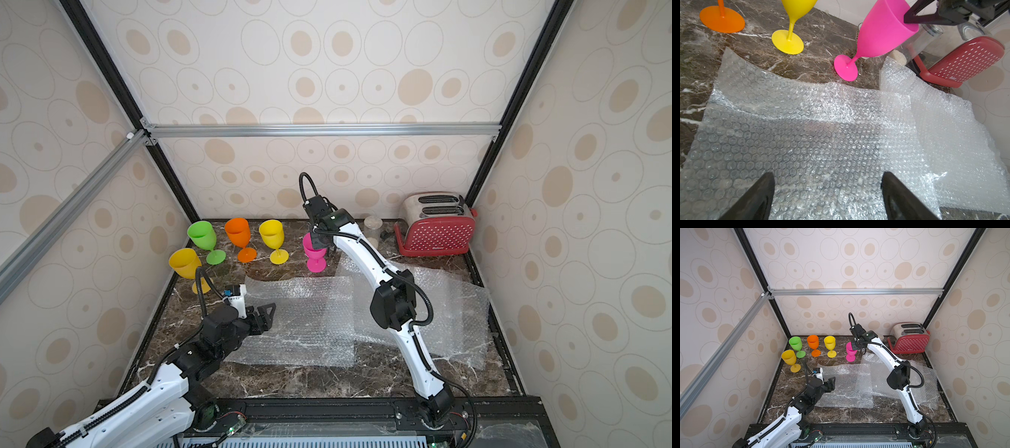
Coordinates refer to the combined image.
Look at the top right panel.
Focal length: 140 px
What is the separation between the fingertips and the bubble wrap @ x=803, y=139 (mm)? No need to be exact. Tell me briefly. The gap between the jaw tips and the bubble wrap @ x=803, y=139 is about 140 mm.
